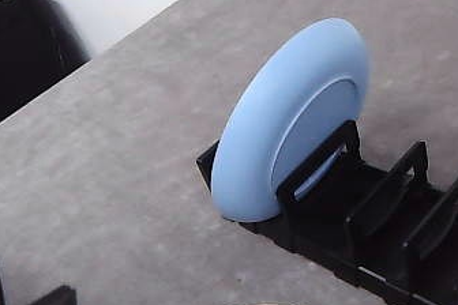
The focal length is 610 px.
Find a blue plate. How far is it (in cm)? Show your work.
Pixel: (308, 90)
Endpoints: (216, 206), (357, 33)
Size in the image = √((357 - 216)² + (206 - 33)²) = 223 px
Actual size ≈ 18.6 cm
Distance from the camera = focal length × actual size / size in the image = 610 × 18.6 / 223 = 50.9 cm
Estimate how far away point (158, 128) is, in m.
0.794
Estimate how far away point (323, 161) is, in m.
0.553
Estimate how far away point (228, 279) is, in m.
0.563
